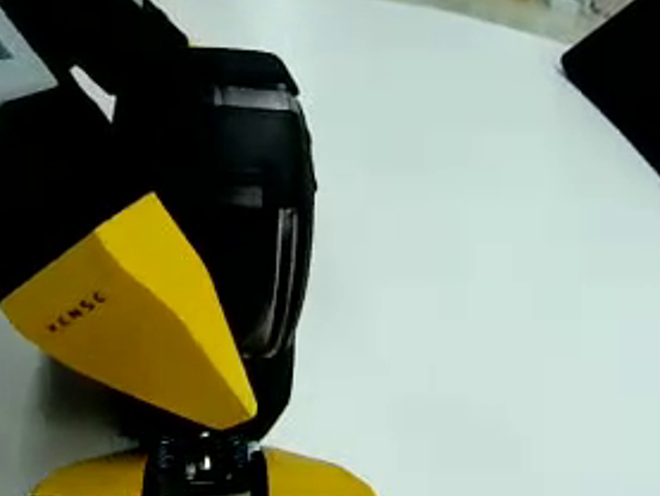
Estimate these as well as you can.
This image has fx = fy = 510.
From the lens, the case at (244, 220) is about 10.4 centimeters away.
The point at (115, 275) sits 7.4 centimeters from the camera.
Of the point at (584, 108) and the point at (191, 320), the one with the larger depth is the point at (584, 108).
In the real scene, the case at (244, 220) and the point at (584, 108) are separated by 39.1 centimeters, point to point.
